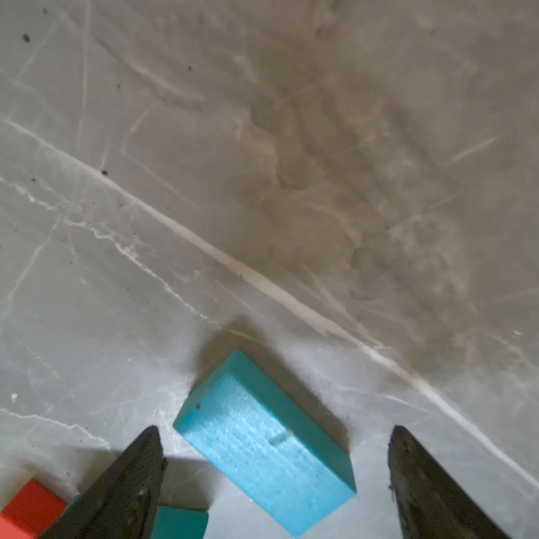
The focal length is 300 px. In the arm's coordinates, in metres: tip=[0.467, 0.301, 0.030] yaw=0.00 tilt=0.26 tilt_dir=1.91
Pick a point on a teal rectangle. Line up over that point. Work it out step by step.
Teal rectangle: at (262, 444)
Spot straight below the gripper: (265, 430)
Offset right in the picture ≈ -0.001 m
Offset up in the picture ≈ -0.005 m
Picture right, in the arm's axes = (cos(yaw), sin(yaw)) = (cos(0.00), sin(0.00)) = (1.000, 0.000)
Picture up, in the arm's axes = (-sin(yaw), cos(yaw)) = (0.000, 1.000)
Move = offset right · picture right + offset up · picture up = -0.001 · (1.000, 0.000) + (-0.005) · (0.000, 1.000) = (-0.001, -0.005) m
Goal = tip + move = (0.467, 0.301) + (-0.001, -0.005) = (0.466, 0.296) m
Distance to move = √((-0.001)² + (-0.005)²) = 0.005 m
Lined up before moving (within 0.02 m)? 0.005 < 0.02, so yes
